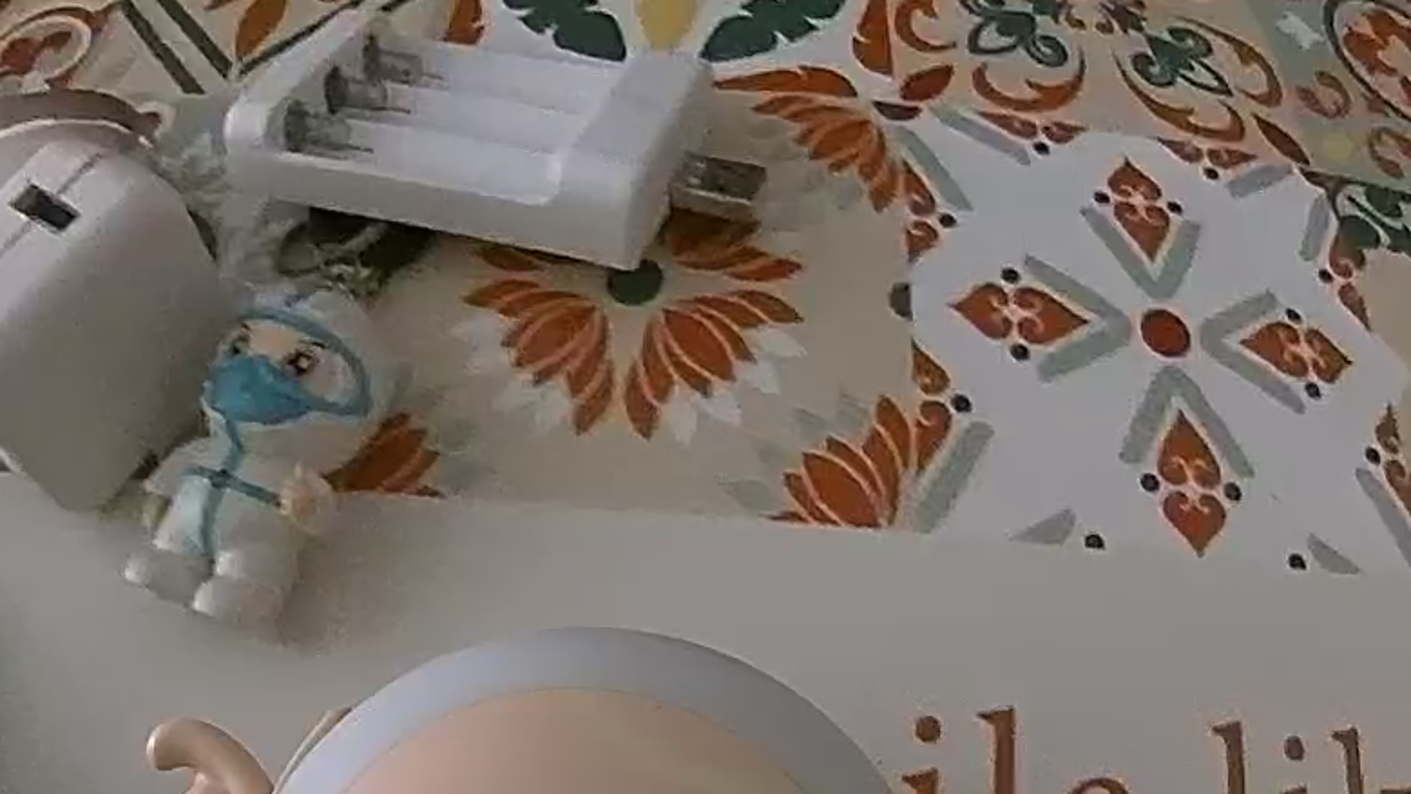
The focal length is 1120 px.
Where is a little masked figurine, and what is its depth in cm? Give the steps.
Pixel: (296, 377)
Opposite edges: (184, 601), (344, 294)
Size in the image = sqrt((344 - 184)^2 + (601 - 294)^2) = 346 px
True size ≈ 4.9 cm
Depth = focal length * true size / size in the image = 1120 * 4.9 / 346 = 15.9 cm
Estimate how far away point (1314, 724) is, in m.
0.137
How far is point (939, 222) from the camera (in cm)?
18.0
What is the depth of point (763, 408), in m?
0.167
